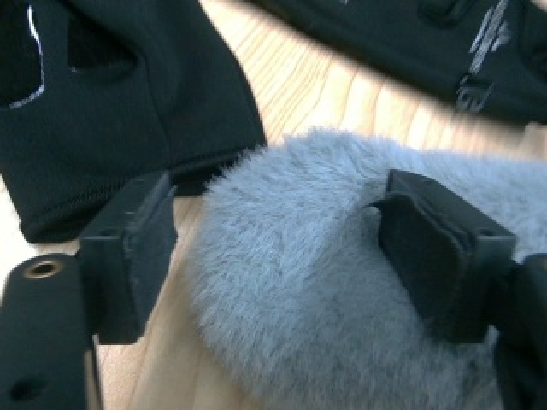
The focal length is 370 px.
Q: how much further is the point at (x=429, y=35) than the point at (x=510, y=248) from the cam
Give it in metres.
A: 0.113 meters
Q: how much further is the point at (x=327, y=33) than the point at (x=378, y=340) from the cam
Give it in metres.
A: 0.092 meters
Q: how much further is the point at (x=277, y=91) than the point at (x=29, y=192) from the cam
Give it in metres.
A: 0.055 meters
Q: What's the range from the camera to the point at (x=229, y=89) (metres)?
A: 0.136 meters
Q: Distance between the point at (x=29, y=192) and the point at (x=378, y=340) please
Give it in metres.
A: 0.104 meters
